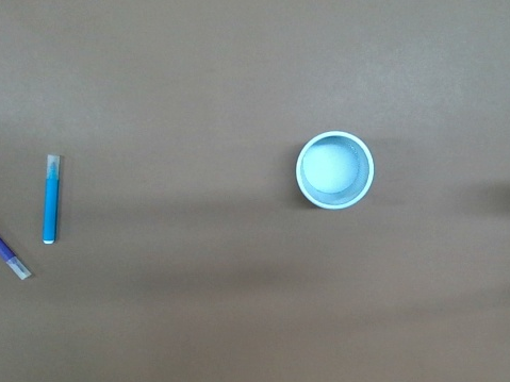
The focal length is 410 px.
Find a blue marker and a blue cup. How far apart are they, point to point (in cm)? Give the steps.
Blue marker: at (52, 159), depth ≈ 58.4 cm
Blue cup: at (334, 169), depth ≈ 56.7 cm
Difference in the image plane ≈ 40.2 cm
Depth difference = 58.4 - 56.7 = 1.7 cm
Total distance = √(difference in the image plane² + depth difference²) = √(40.2² + 1.7²) = 40.2 cm
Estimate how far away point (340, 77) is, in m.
0.541
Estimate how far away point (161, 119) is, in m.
0.566
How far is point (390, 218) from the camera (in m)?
0.586
